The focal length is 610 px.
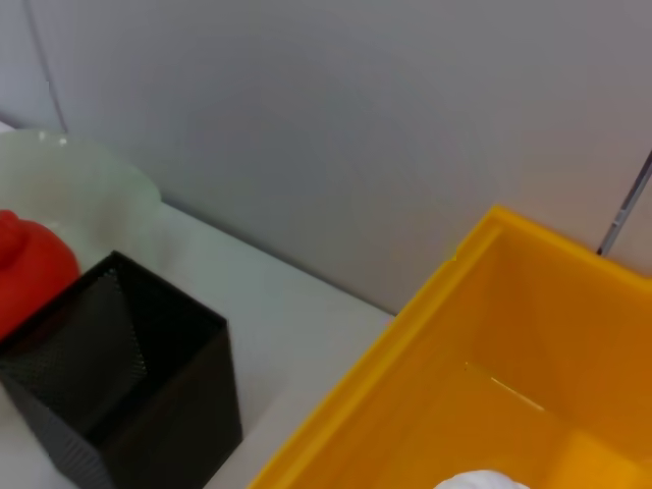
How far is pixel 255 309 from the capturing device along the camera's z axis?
0.409 meters

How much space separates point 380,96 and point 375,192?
63 millimetres

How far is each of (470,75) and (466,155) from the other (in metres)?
0.042

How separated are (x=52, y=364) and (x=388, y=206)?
0.193m

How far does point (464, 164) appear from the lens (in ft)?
1.022

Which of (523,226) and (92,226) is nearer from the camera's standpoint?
(523,226)

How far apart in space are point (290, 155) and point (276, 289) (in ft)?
0.319

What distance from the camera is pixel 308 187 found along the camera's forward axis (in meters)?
0.386

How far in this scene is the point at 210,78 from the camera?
37.2cm

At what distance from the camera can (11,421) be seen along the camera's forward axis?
348mm

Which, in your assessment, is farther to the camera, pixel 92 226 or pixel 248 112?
pixel 92 226

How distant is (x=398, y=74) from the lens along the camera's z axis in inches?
11.76

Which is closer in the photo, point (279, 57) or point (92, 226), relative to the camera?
point (279, 57)

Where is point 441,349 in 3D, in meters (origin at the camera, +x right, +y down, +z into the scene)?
(0.057, 0.055, 0.327)

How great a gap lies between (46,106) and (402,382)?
0.373 meters

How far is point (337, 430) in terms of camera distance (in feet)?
0.808

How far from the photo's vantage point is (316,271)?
0.436 meters

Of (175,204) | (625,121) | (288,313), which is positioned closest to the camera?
(625,121)

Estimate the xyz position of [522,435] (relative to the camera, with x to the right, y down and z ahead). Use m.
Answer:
(0.107, 0.108, 0.353)

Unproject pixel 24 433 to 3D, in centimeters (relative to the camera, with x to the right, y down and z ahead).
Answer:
(-17.0, 10.3, 34.3)

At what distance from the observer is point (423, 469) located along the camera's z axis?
13.23 inches

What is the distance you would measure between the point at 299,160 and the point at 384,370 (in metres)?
0.159

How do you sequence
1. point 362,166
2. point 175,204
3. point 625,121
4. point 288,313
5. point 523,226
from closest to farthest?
point 625,121 < point 523,226 < point 362,166 < point 288,313 < point 175,204
